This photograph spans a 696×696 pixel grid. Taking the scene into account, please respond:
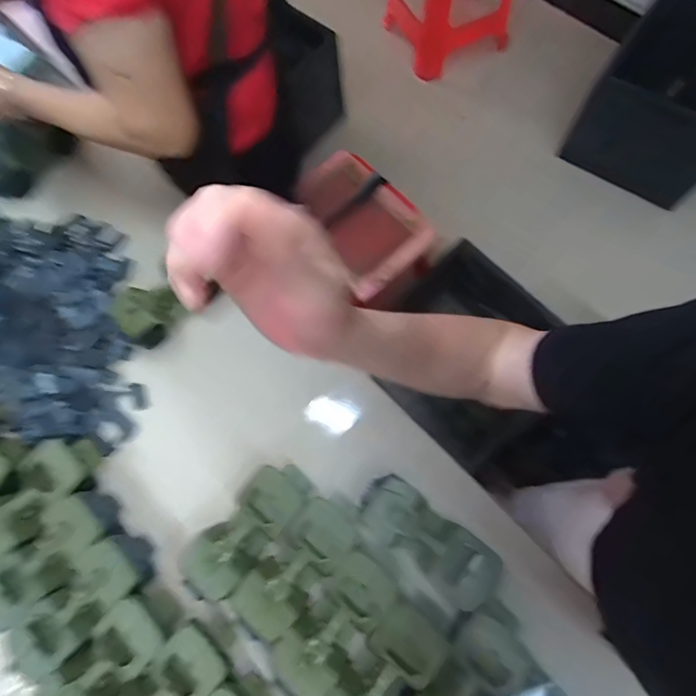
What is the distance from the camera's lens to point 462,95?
1.621 m

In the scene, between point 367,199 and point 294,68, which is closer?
point 367,199

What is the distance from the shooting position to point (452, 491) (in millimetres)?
617

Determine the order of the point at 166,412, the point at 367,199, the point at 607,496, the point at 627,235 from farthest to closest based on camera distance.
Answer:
the point at 627,235, the point at 367,199, the point at 166,412, the point at 607,496

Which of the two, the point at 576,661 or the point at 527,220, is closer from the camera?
the point at 576,661

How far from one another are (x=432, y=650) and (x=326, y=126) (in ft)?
5.021

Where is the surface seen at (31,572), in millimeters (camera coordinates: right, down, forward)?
(-411, 292, 556)

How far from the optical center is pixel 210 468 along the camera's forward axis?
0.653 metres

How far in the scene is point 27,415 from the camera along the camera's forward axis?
660 mm

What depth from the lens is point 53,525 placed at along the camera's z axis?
22.43 inches

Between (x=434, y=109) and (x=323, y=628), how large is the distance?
6.007 ft

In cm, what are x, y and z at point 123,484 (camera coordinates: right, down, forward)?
(-33.3, 20.3, 63.6)

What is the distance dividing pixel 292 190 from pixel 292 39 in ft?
2.371

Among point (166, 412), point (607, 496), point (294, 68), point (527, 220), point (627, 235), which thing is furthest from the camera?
point (527, 220)

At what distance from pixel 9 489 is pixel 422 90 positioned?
1850 millimetres

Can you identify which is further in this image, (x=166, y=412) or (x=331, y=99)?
(x=331, y=99)

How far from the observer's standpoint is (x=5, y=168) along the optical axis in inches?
29.89

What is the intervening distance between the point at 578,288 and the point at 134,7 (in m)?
1.295

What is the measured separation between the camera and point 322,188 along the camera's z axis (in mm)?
1016

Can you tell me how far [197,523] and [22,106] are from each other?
23.91 inches

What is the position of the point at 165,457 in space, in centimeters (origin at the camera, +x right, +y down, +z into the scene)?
(-28.0, 16.8, 65.5)

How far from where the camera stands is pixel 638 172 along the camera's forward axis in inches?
53.86

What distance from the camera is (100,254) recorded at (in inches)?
29.07
